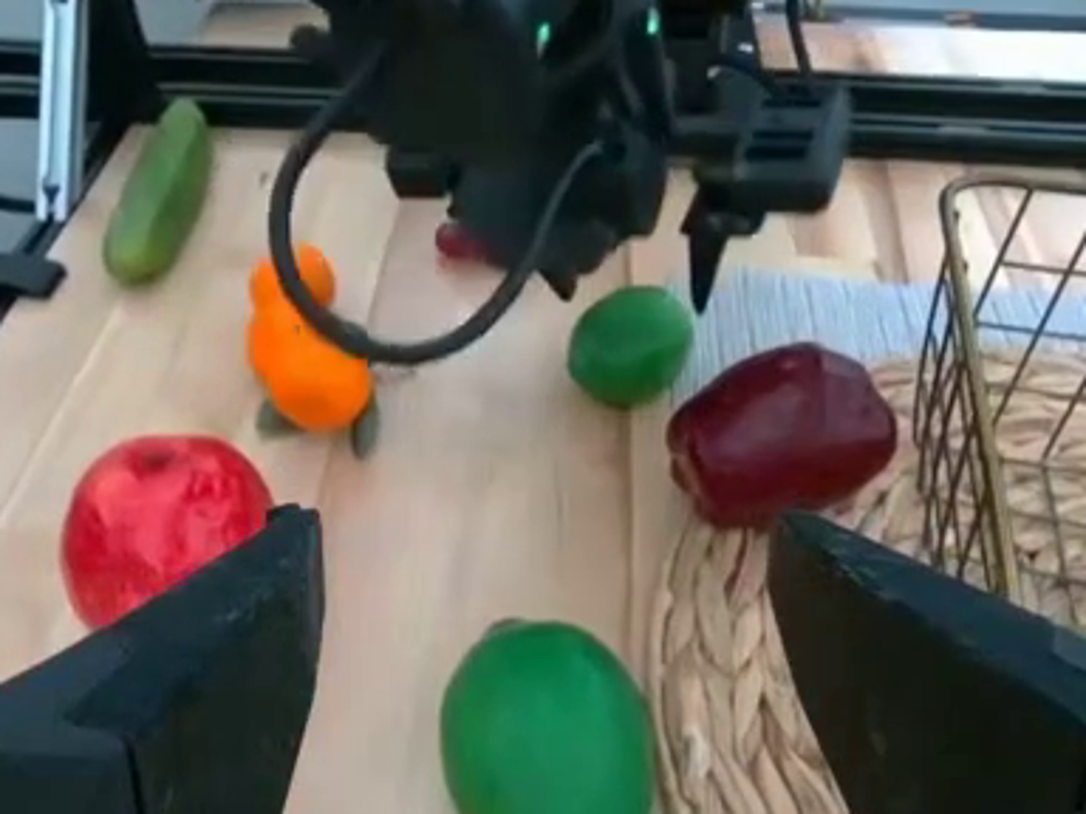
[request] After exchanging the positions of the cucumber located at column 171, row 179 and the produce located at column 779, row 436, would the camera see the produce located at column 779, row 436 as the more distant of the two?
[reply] yes
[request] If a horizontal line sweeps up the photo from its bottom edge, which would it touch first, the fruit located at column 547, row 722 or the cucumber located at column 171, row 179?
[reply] the fruit
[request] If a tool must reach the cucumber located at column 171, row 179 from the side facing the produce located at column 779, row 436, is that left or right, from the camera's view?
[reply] right
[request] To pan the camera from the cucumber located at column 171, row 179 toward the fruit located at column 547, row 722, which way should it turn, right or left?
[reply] right
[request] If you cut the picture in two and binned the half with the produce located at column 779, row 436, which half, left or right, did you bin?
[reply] right
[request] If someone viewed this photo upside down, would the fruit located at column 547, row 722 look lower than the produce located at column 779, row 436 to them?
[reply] no
